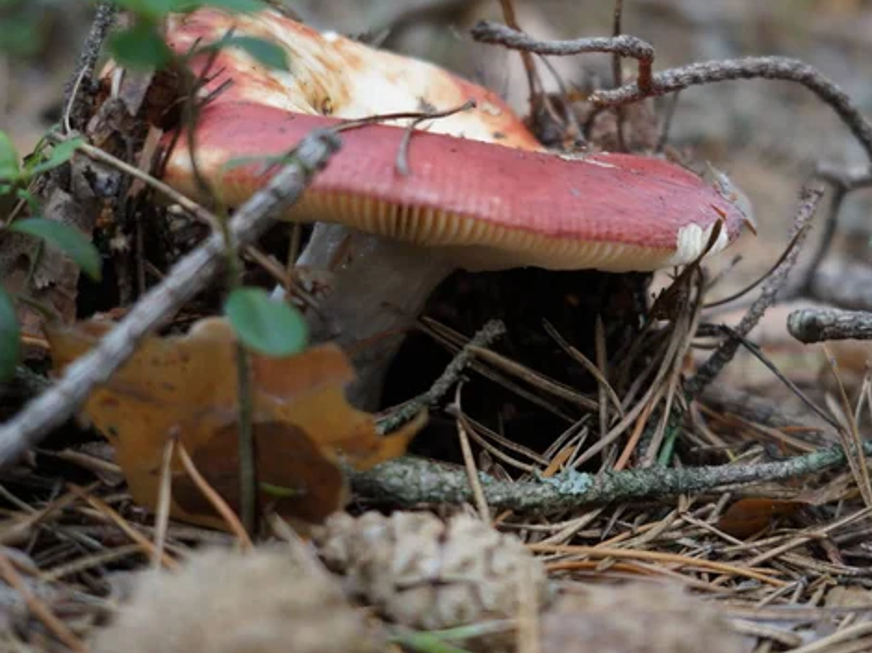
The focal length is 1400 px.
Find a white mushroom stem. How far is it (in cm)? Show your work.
Pixel: (370, 297)
Edges: (364, 232), (371, 409)
Span in pixels = sqrt((371 - 364)**2 + (409 - 232)**2) = 177 px
Real span ~ 3.0 cm
Depth = focal length * real span / span in pixels = 1400 * 3.0 / 177 = 23.7 cm
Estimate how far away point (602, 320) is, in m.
0.28
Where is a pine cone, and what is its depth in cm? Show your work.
Pixel: (431, 566)
Edges: (320, 544), (544, 587)
Span in pixels = sqrt((544 - 320)**2 + (587 - 544)**2) = 228 px
Real span ~ 3.2 cm
Depth = focal length * real span / span in pixels = 1400 * 3.2 / 228 = 19.6 cm
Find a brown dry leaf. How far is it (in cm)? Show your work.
Pixel: (210, 420)
Edges: (54, 364), (399, 453)
Span in pixels = sqrt((399 - 54)**2 + (453 - 364)**2) = 356 px
Real span ~ 5.0 cm
Depth = focal length * real span / span in pixels = 1400 * 5.0 / 356 = 19.7 cm
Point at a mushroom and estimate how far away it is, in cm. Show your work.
Pixel: (438, 182)
Edges: (166, 138), (728, 243)
Span in pixels = sqrt((728 - 166)**2 + (243 - 138)**2) = 572 px
Real span ~ 8.8 cm
Depth = focal length * real span / span in pixels = 1400 * 8.8 / 572 = 21.5 cm
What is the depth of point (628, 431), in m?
0.25
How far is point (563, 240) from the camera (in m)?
0.20
